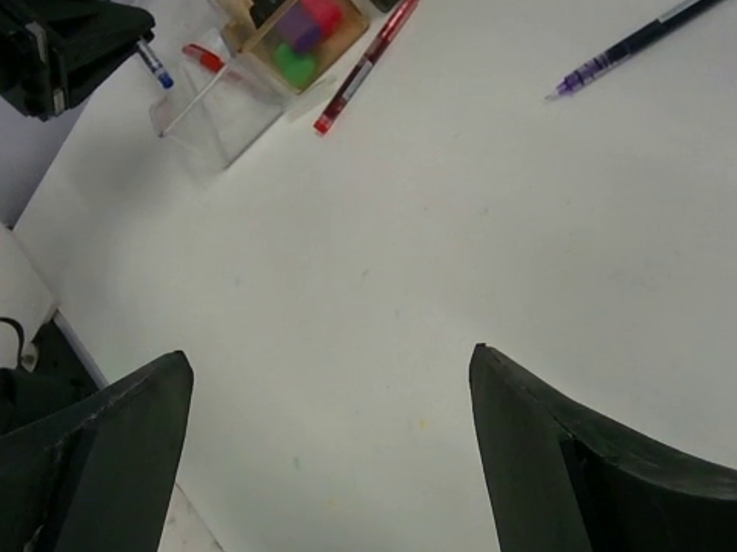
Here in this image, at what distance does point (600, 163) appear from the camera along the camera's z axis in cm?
31.1

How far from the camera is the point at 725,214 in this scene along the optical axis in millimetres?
273

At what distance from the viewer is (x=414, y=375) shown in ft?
1.086

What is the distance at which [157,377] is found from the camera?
0.403ft

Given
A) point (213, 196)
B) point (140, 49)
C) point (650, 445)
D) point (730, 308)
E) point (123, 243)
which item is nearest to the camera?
point (650, 445)

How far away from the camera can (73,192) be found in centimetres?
59.0

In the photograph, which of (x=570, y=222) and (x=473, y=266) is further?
(x=473, y=266)

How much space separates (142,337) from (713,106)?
1.319 ft

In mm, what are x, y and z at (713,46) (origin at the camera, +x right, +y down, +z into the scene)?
(167, -111, 298)

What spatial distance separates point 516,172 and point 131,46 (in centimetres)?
27.6

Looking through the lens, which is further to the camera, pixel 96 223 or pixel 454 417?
pixel 96 223

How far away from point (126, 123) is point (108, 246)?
0.127 m

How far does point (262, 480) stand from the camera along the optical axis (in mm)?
365

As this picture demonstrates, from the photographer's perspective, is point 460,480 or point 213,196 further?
point 213,196

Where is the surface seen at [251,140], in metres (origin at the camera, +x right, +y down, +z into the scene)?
(-0.089, -0.103, 0.460)

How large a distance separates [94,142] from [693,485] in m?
0.629

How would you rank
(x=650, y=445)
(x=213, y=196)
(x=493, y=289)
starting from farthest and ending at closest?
1. (x=213, y=196)
2. (x=493, y=289)
3. (x=650, y=445)

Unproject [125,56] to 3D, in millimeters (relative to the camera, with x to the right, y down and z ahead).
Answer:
(-168, -152, 415)

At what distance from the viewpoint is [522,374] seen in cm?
12.2

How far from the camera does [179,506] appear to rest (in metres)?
0.393

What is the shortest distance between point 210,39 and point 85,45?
7.00 inches

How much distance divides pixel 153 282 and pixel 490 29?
1.013 feet

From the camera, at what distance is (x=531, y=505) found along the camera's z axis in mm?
101
